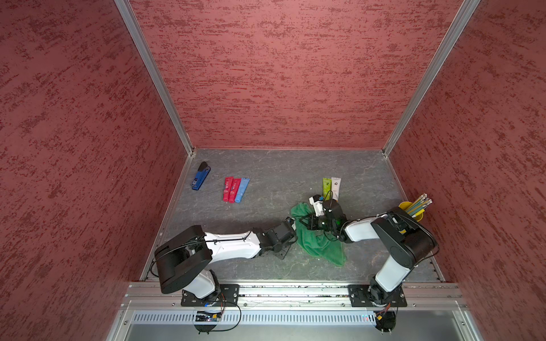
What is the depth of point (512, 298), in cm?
59.7
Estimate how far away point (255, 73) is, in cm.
90.5
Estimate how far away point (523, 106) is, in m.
0.571
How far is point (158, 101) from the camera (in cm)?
96.4
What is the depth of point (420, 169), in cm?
98.5
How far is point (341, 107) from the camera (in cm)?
103.5
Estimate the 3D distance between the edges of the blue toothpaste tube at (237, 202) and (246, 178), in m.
0.147
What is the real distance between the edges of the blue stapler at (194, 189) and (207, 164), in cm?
14.8
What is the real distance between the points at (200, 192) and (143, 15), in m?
0.751
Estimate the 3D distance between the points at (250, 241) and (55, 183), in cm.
51.0
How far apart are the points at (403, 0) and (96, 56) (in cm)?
102.3
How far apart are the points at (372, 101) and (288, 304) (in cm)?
96.6
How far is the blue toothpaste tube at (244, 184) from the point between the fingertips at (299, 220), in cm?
33.8
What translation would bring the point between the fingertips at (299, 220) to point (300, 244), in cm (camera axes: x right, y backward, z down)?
-0.4, 7.0, 8.5
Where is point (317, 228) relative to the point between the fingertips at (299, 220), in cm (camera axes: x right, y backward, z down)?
6.6, 9.1, 1.1
